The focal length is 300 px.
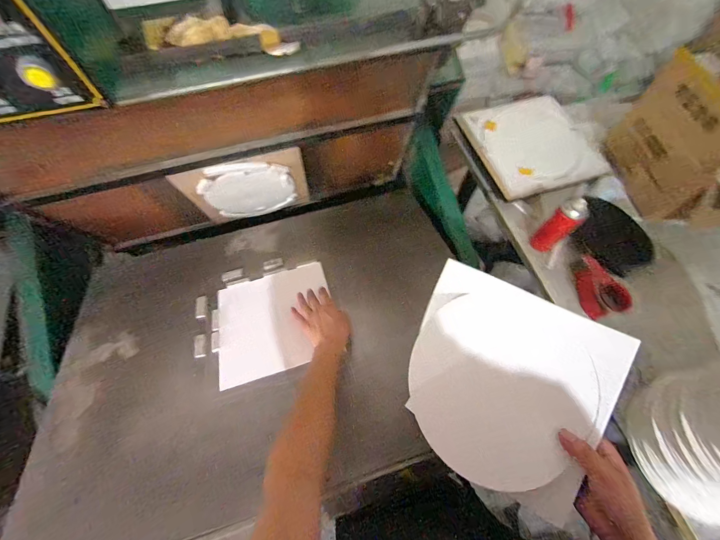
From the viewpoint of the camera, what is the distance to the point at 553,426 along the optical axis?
400 millimetres

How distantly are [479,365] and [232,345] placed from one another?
1.679 feet

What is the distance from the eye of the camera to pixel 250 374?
631 millimetres

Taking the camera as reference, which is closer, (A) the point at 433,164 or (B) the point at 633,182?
(A) the point at 433,164

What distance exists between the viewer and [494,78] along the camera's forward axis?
64.20 inches

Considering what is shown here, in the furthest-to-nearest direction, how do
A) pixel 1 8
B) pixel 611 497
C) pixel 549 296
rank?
1. pixel 549 296
2. pixel 611 497
3. pixel 1 8

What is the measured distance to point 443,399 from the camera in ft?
1.32

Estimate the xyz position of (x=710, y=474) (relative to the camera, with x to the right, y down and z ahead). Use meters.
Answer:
(0.593, 0.347, 0.515)

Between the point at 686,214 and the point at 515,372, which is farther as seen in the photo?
the point at 686,214

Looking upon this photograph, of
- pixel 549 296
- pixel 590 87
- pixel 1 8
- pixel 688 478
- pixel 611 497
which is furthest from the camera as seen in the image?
pixel 590 87

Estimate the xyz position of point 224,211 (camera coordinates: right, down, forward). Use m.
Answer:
(-0.413, -0.179, 0.930)

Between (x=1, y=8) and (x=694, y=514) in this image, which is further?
(x=694, y=514)

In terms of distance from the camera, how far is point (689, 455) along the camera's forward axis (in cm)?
53.9

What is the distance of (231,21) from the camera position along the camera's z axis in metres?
0.58

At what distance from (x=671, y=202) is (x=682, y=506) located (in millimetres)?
744

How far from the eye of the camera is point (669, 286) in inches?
32.95

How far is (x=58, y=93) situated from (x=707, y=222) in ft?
4.32

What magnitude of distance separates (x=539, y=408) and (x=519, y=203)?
691mm

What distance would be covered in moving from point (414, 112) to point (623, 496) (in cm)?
80.9

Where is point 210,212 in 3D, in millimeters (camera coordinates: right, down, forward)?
(-452, -174, 918)

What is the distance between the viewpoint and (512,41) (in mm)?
1466

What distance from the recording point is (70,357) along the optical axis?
68.7 centimetres

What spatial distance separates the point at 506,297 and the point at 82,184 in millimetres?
926
